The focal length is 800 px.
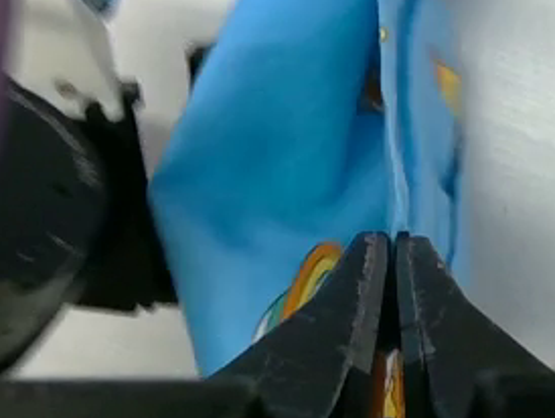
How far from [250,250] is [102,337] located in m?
0.176

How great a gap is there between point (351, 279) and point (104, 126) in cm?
15.6

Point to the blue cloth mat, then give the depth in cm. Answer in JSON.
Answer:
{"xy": [286, 110], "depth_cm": 26.5}

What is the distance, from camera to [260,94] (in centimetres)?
26.1

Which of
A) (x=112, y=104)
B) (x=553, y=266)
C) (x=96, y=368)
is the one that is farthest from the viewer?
(x=96, y=368)

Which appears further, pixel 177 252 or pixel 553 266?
pixel 553 266

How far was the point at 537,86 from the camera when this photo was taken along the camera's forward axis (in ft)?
1.188

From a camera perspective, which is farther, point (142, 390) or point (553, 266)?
point (553, 266)

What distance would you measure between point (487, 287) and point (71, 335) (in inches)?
8.43

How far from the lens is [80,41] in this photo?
0.233 meters

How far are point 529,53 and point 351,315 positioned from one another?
11.69 inches

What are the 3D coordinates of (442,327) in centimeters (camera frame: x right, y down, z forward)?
(2.0, 1.4, 9.4)

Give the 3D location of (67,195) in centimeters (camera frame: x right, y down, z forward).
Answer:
(-4.9, -0.4, 19.7)

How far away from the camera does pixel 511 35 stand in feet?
1.197

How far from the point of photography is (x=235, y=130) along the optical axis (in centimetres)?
26.8

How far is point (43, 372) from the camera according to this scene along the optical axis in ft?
1.443

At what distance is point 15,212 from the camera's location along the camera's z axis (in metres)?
0.189

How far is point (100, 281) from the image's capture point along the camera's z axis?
300 millimetres
